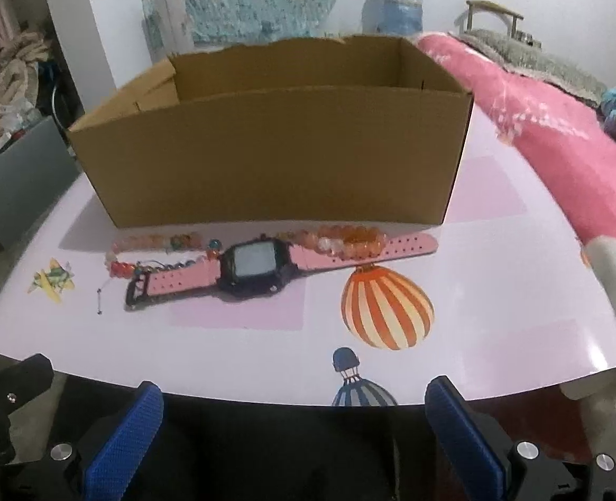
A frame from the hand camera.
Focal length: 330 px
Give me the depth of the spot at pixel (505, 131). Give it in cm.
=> Close to 34.3 centimetres.
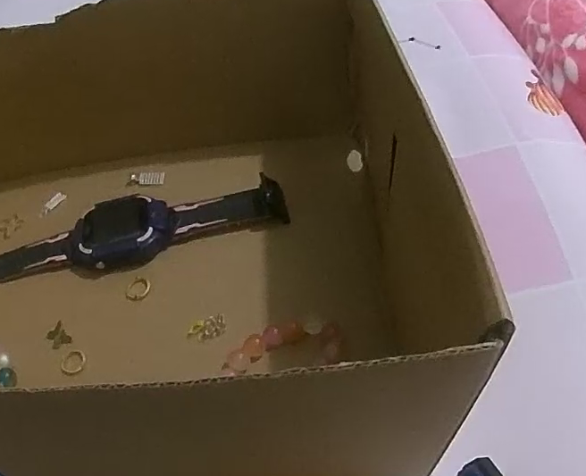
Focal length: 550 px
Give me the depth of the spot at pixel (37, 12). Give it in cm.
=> Close to 51.0 centimetres.
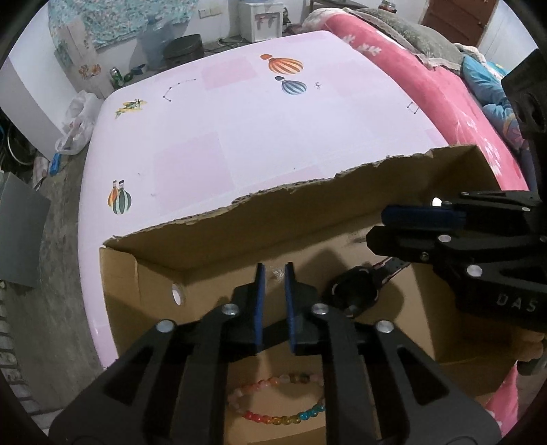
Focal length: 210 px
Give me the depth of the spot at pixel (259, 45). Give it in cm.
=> Close to 32.3 centimetres.
